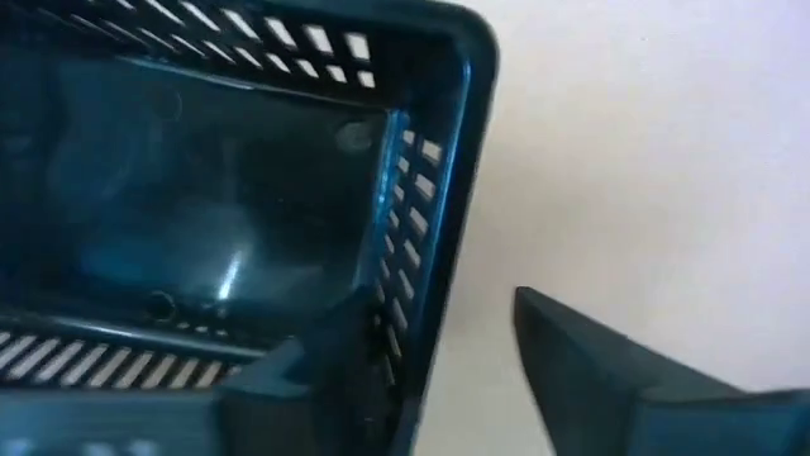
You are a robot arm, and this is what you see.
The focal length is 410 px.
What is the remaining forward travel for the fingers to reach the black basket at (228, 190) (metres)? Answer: About 0.036 metres along the axis.
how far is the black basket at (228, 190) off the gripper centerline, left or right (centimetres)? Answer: Best guess: 7.0 centimetres to the left.
